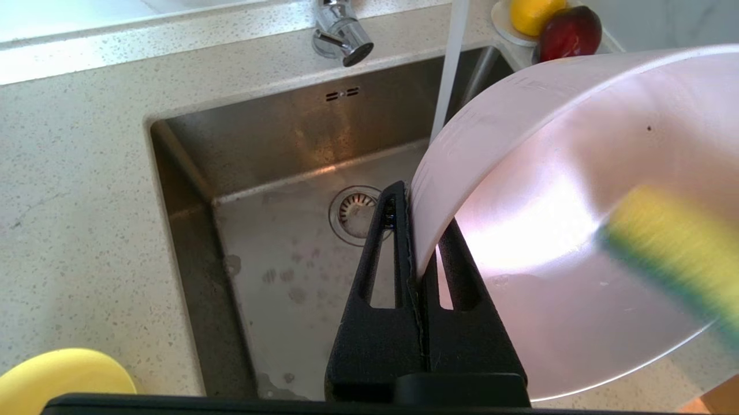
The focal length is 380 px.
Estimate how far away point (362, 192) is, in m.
0.626
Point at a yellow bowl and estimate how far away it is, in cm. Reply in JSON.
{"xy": [67, 370], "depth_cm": 29.2}
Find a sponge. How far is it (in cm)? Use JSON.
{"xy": [681, 244], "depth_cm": 15.2}
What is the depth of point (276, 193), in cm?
60.7
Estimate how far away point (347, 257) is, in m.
0.590
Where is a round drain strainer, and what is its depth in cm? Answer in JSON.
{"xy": [355, 200], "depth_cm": 61.7}
